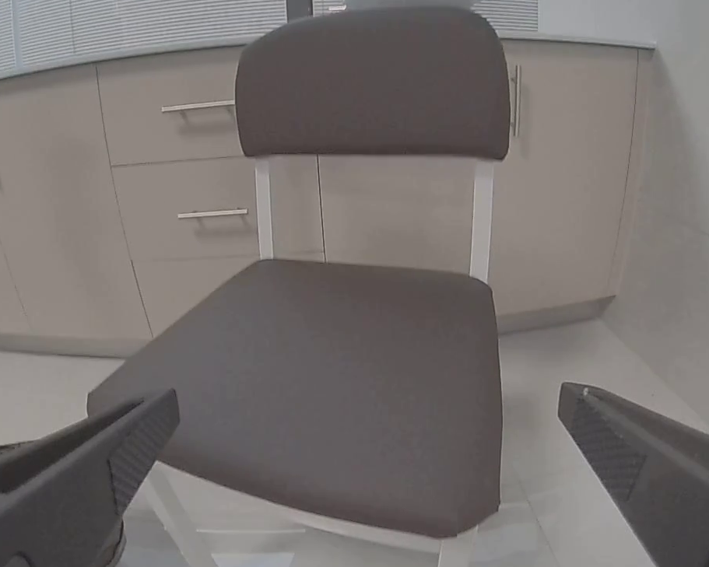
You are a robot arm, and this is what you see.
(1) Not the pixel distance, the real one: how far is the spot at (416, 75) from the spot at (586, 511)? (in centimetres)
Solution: 78.6 centimeters.
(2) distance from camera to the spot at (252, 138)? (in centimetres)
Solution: 55.9 centimeters.
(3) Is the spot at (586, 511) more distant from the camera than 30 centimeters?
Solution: Yes.
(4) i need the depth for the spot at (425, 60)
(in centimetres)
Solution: 45.3 centimeters.
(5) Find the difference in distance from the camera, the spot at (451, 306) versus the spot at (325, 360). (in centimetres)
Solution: 7.7 centimeters.
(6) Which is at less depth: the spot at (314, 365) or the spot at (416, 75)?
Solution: The spot at (314, 365).
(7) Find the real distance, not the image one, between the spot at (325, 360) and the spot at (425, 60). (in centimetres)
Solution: 37.8 centimeters.
